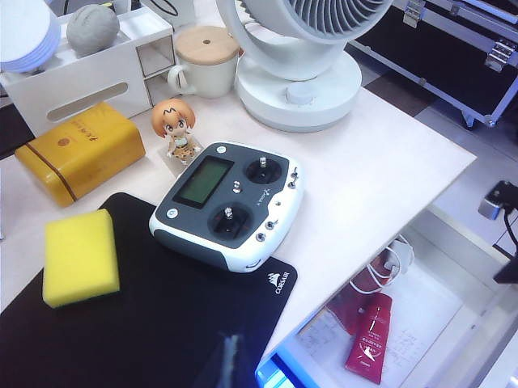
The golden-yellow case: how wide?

9.4 centimetres

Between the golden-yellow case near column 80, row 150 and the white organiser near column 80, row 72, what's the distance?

11.1 centimetres

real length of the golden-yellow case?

13.2 centimetres

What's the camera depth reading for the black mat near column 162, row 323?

39.7 centimetres

